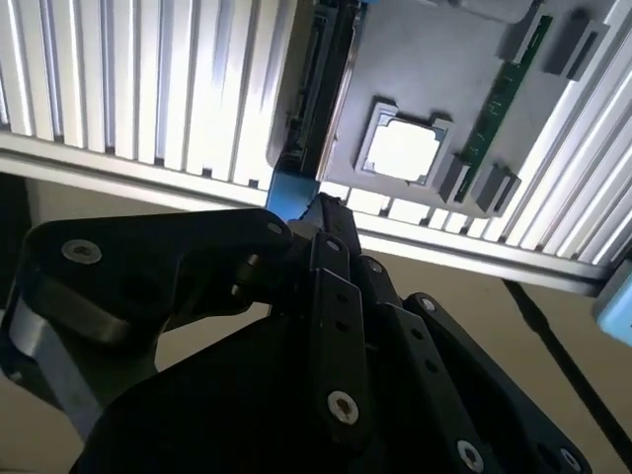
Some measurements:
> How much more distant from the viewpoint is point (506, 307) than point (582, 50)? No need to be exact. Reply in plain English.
Point (506, 307) is farther by 100 centimetres.
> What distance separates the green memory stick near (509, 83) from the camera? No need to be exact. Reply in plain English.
Its depth is about 27 centimetres.
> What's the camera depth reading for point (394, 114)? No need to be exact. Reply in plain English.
29 centimetres or so.
